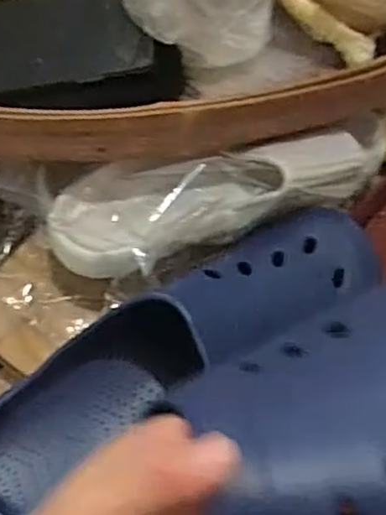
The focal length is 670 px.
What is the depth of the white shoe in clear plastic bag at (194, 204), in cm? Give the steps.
Opposite edges: (45, 218), (378, 169)
True size ≈ 22.7 cm
Size in the image = √((378 - 45)² + (218 - 169)²) = 337 px
Depth = focal length · true size / size in the image = 670 · 22.7 / 337 = 45.1 cm
